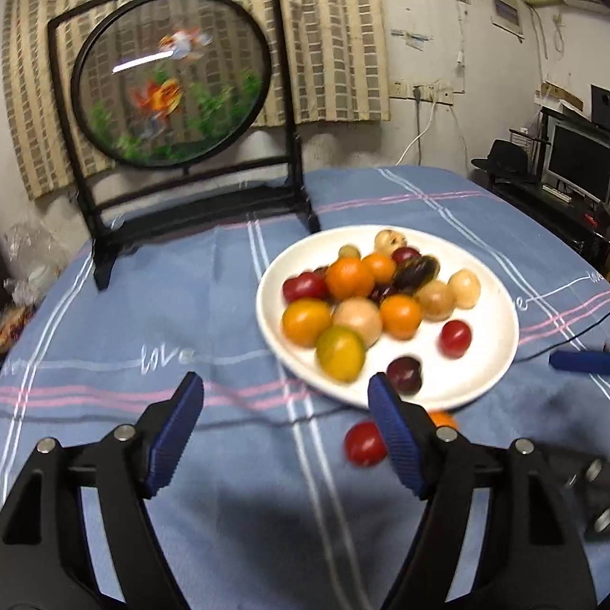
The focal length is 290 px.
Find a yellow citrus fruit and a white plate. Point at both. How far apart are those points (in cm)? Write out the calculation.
Yellow citrus fruit: pixel (340, 350), depth ≈ 19.7 cm
White plate: pixel (451, 382), depth ≈ 19.8 cm
Gap in the image plane ≈ 9.9 cm
Depth gap = 19.8 - 19.7 = 0.1 cm
Straight-line distance = √(gap in the image plane² + depth gap²) = √(9.9² + 0.1²) = 9.9 cm
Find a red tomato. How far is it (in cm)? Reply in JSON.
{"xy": [364, 444], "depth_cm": 16.0}
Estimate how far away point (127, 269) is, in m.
0.399
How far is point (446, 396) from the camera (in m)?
0.183
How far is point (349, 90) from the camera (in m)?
0.747
